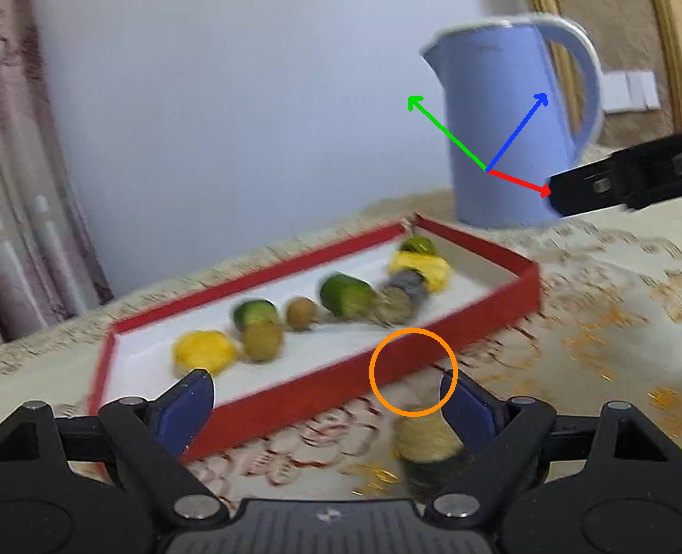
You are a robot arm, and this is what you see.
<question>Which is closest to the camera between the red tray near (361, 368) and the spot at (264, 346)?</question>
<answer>The red tray near (361, 368).</answer>
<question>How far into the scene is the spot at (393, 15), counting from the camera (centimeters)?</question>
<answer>90.8 centimeters.</answer>
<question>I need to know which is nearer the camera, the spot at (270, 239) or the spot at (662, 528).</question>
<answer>The spot at (662, 528).</answer>
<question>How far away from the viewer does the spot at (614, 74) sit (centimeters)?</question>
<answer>79.4 centimeters.</answer>
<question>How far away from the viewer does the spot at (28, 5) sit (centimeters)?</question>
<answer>84.2 centimeters.</answer>
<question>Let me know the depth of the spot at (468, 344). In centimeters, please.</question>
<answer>27.4 centimeters.</answer>
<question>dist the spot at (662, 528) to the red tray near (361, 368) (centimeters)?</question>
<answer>20.7 centimeters.</answer>
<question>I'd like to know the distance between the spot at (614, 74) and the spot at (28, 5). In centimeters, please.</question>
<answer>155.2 centimeters.</answer>
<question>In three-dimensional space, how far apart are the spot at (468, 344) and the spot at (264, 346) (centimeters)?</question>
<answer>13.9 centimeters.</answer>
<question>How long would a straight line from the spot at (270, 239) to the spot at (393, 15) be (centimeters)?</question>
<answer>65.7 centimeters.</answer>
